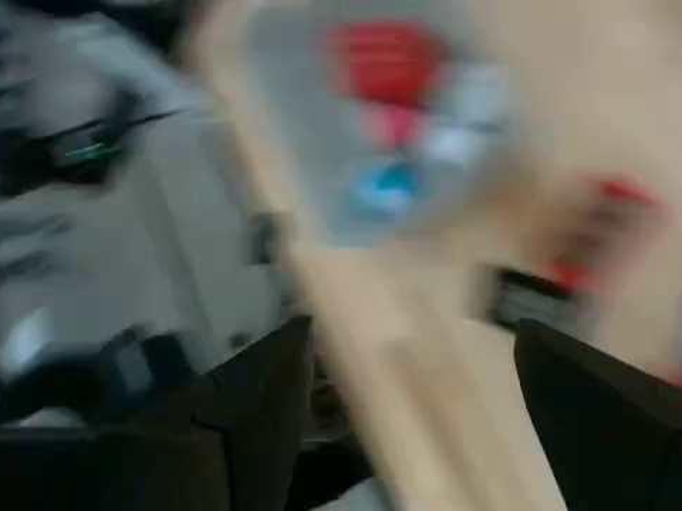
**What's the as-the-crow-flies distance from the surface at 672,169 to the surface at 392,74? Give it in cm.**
about 16.3 cm

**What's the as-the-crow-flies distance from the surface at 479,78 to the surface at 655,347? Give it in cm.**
about 19.3 cm

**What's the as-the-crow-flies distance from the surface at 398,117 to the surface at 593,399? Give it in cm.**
about 25.9 cm

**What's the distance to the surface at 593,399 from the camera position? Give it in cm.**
about 7.2 cm

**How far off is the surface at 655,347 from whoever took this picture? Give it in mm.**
about 238 mm

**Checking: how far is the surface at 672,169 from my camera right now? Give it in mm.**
about 228 mm

